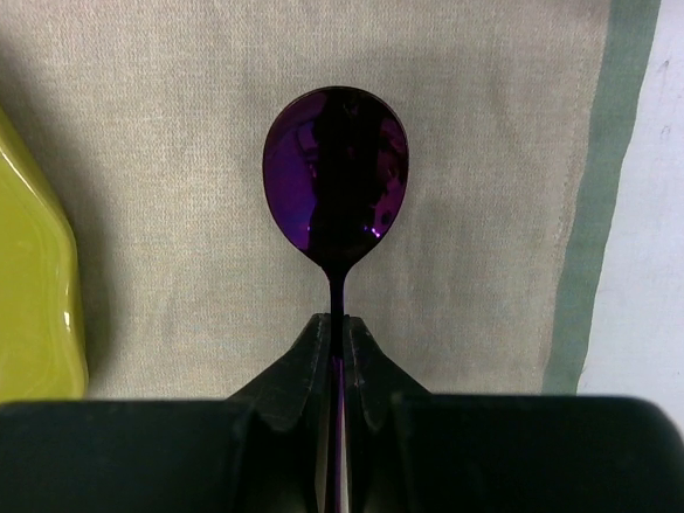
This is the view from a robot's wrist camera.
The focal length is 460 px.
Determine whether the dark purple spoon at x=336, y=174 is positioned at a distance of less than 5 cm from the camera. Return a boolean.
False

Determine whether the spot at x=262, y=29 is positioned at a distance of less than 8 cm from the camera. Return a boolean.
False

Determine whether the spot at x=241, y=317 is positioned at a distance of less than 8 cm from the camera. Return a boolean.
False

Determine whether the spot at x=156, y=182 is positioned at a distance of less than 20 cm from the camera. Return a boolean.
True

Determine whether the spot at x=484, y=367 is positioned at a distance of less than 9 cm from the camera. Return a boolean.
False

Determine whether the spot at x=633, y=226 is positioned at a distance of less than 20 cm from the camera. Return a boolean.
True

